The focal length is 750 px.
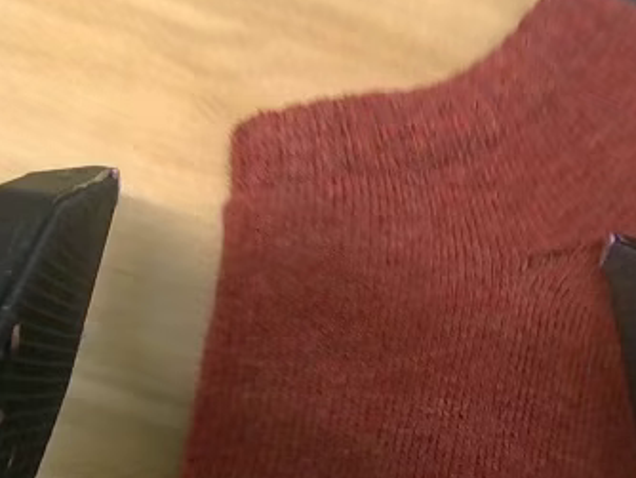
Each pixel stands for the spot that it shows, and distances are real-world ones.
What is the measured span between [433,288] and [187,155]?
0.041m

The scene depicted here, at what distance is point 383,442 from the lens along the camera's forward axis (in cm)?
9.9

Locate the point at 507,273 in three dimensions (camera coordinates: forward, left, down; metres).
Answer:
(0.112, -0.028, 0.005)

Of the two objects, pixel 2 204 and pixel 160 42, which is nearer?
pixel 2 204

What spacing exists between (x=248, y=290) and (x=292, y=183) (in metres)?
0.017

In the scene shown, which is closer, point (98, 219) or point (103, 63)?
point (98, 219)

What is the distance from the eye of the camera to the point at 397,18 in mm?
124

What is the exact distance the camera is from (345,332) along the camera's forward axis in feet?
0.344

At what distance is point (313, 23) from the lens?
0.406 ft

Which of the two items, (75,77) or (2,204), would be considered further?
(75,77)

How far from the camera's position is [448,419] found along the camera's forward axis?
3.95 inches

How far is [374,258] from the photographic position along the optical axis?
11.0 cm

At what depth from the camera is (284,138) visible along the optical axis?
0.112m

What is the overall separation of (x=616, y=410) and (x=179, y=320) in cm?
6.0

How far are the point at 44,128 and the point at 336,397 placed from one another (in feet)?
0.193

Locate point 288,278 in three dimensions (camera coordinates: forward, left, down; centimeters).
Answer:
(10.9, 0.4, 0.6)

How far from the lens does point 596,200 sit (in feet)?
0.386

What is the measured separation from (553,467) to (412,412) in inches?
0.78

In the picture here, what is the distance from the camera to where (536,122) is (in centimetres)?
11.8

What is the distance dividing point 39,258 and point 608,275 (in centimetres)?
7.5

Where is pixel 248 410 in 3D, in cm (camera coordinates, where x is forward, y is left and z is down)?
(10.0, 0.9, 2.2)
